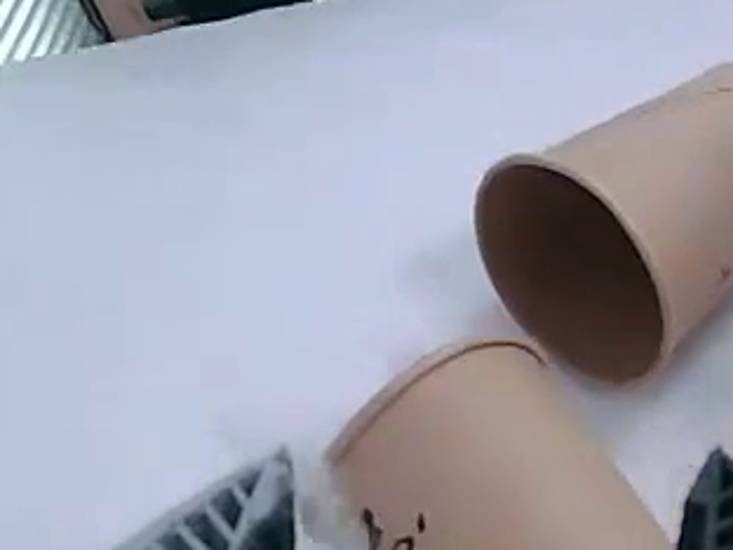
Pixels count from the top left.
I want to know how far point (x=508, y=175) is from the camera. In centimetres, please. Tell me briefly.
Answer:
The camera is 29.0 centimetres from point (x=508, y=175).
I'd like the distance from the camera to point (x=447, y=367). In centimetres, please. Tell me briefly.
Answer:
That's 22.9 centimetres.
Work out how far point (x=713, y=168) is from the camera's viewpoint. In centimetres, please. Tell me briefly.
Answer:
It's 27.1 centimetres away.
